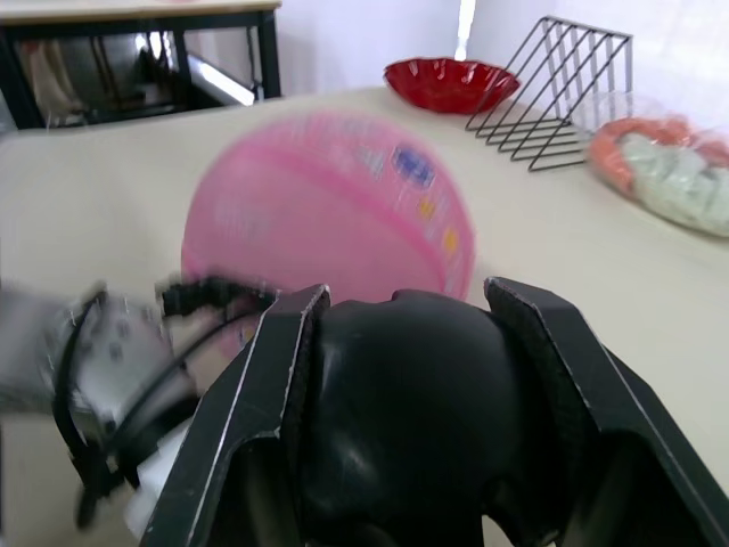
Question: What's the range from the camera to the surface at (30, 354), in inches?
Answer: 8.2 in.

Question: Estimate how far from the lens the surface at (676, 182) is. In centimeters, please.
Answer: 48.0 cm.

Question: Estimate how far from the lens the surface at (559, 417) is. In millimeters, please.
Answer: 62 mm.

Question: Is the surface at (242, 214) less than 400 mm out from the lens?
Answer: Yes.

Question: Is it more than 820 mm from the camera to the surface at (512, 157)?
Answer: No.

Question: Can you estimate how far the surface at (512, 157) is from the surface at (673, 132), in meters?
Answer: 0.188 m.

